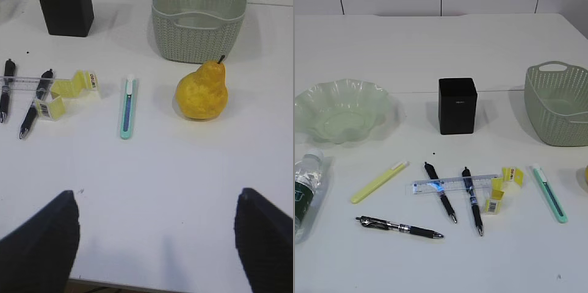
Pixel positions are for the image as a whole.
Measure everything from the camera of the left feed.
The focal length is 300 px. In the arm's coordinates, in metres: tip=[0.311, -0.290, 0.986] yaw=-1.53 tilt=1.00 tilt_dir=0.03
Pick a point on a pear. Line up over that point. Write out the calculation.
Pear: at (201, 92)
Going straight down, the gripper lands at: (148, 278)
Error right in the image ≈ 0.072 m
Error up in the image ≈ 0.222 m
Image right, in the arm's axes = (cos(yaw), sin(yaw)) = (cos(-1.53), sin(-1.53)) = (0.041, -0.999)
Image up, in the arm's axes = (-sin(yaw), cos(yaw)) = (0.999, 0.041)
Move = error right × image right + error up × image up = 0.072 × (0.041, -0.999) + 0.222 × (0.999, 0.041) = (0.225, -0.063) m
New position = tip + move = (0.311, -0.290) + (0.225, -0.063) = (0.536, -0.353) m
Distance to move = √(0.225² + (-0.063)²) = 0.234 m
Lined up to begin with (within 0.02 m)? 0.234 ≥ 0.02, so no
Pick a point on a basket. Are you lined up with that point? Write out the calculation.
Basket: at (197, 31)
Going straight down, the gripper lands at: (148, 278)
Error right in the image ≈ 0.076 m
Error up in the image ≈ 0.341 m
Image right, in the arm's axes = (cos(yaw), sin(yaw)) = (cos(-1.53), sin(-1.53)) = (0.041, -0.999)
Image up, in the arm's axes = (-sin(yaw), cos(yaw)) = (0.999, 0.041)
Move = error right × image right + error up × image up = 0.076 × (0.041, -0.999) + 0.341 × (0.999, 0.041) = (0.344, -0.062) m
New position = tip + move = (0.311, -0.290) + (0.344, -0.062) = (0.655, -0.352) m
Distance to move = √(0.344² + (-0.062)²) = 0.350 m
Lined up (within 0.02 m)? 0.350 ≥ 0.02, so no
